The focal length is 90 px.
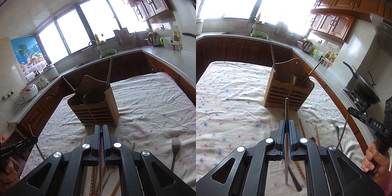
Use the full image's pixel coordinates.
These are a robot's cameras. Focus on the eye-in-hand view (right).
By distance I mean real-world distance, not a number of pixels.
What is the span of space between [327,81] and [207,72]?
0.831 meters

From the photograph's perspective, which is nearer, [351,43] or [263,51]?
[351,43]

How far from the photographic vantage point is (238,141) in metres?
0.193

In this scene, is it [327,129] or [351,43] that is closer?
[327,129]

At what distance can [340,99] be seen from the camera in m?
0.618

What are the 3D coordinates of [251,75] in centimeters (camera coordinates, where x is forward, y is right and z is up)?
(42.7, -21.5, 11.6)

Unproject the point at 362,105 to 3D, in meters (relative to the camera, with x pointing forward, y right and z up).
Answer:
(0.647, 0.603, -0.062)

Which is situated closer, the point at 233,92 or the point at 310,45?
the point at 233,92

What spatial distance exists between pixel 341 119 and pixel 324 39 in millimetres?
1581

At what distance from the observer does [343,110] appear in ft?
1.919

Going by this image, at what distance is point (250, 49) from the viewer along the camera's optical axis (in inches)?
42.74

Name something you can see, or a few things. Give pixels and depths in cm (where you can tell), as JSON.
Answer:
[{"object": "cloth-covered table", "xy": [219, 105], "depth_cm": 23.2}, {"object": "kettle", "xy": [307, 46], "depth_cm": 141.0}, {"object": "wooden utensil holder", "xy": [288, 92], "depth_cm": 30.4}, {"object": "thin metal rod", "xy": [343, 129]}, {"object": "thin metal utensil handle", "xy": [287, 108], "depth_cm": 14.0}, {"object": "wok", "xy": [365, 88]}]

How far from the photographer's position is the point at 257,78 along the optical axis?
432mm

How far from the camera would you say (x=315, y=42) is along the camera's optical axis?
5.401 ft

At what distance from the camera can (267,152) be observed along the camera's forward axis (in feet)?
0.207

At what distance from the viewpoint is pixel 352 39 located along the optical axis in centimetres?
76.7

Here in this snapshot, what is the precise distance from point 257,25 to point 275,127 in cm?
179.7

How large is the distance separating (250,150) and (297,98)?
285 millimetres
